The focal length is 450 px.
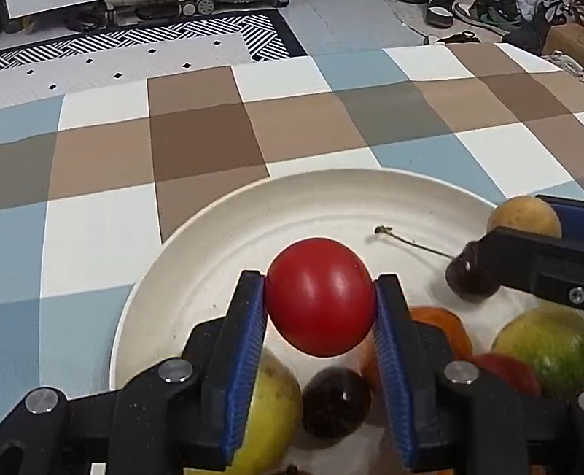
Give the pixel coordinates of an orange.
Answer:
(441, 325)

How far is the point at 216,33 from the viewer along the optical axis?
1.488 metres

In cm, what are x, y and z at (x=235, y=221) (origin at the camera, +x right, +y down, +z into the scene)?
(-3.0, -0.8, 23.5)

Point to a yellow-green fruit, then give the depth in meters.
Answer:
(270,416), 0.152 meters

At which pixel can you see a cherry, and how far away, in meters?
[465, 279], 0.220 meters

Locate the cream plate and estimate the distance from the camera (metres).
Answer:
(213, 236), 0.228 metres

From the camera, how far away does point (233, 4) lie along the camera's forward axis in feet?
5.298

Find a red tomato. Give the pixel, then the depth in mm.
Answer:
(320, 306), 119 mm

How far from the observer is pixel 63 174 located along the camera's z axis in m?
0.282

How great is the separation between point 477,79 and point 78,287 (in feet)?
1.244

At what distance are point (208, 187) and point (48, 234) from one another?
0.108m

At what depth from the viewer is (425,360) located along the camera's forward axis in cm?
8.7

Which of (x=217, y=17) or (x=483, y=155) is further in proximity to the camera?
(x=217, y=17)

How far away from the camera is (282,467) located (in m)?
0.175

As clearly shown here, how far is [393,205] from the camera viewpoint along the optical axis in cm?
25.7

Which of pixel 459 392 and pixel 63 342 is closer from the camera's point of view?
pixel 459 392

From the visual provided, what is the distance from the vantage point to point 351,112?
0.337 meters

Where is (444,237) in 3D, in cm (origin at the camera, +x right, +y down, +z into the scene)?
(8.7, 0.1, 24.7)

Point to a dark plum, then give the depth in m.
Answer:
[337, 411], 0.170 m

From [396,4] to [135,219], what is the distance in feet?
6.221

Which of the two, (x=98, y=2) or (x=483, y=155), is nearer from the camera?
(x=483, y=155)

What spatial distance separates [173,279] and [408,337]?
0.142m

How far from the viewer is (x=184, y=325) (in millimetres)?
209
